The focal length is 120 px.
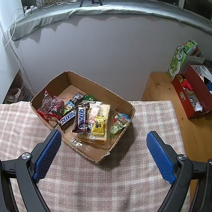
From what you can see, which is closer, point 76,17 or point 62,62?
point 76,17

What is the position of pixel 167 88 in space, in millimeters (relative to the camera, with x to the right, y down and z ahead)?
(413, -111, 736)

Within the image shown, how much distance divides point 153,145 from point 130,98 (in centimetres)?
100.2

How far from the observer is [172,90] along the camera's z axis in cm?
72.5

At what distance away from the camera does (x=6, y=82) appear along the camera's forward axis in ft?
1.84

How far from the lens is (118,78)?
34.03 inches

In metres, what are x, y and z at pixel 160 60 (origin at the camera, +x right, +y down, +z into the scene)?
(0.377, -0.305, 0.736)

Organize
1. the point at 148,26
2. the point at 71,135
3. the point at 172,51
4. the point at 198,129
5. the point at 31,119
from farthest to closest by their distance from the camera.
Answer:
the point at 172,51 > the point at 198,129 > the point at 148,26 > the point at 31,119 > the point at 71,135

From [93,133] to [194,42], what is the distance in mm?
807

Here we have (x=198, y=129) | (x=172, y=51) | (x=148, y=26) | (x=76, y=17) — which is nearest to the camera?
(x=76, y=17)

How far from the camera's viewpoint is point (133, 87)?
954mm

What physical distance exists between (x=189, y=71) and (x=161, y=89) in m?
0.23

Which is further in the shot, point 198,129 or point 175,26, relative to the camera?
point 198,129

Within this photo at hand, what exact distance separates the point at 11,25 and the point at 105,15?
1.905ft

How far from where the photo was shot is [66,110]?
0.33 metres

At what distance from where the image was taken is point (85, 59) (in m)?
0.71

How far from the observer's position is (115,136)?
314 mm

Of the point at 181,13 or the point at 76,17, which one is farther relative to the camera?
the point at 181,13

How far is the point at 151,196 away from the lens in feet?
0.73

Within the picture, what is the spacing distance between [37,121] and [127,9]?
640 millimetres

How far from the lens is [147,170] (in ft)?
0.87

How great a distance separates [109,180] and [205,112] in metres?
0.65

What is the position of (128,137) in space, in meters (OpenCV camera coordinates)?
(0.061, 0.086, 0.318)
